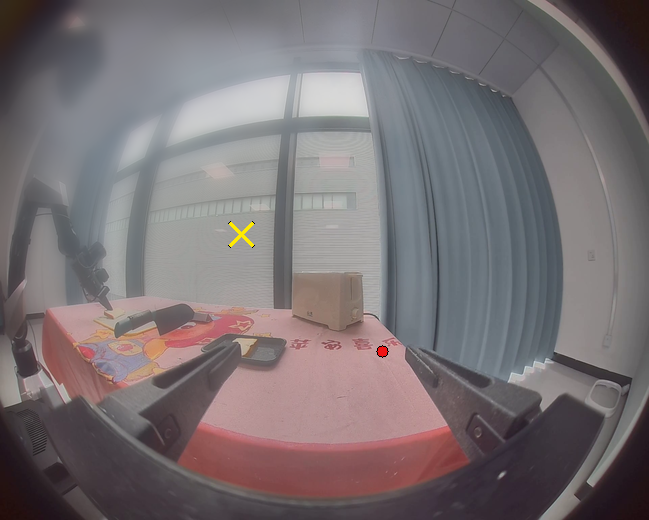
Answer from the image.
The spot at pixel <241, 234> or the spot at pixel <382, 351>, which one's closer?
spot at pixel <382, 351>
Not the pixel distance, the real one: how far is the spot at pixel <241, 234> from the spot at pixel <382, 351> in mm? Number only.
1159
